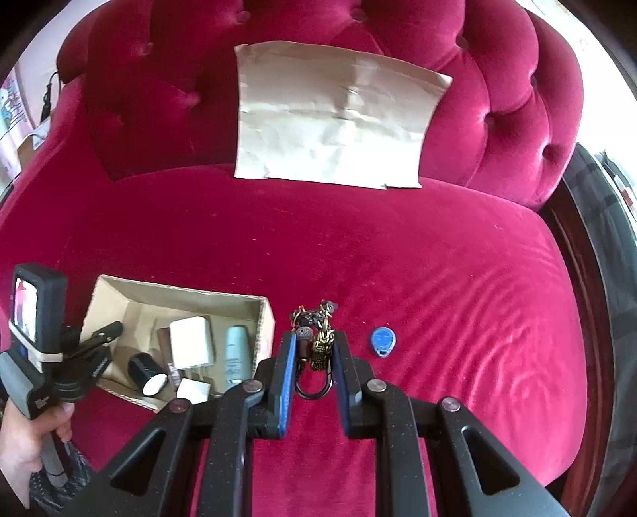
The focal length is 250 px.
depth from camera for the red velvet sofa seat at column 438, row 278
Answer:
289 mm
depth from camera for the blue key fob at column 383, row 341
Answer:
249 mm
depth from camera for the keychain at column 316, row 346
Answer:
114 mm
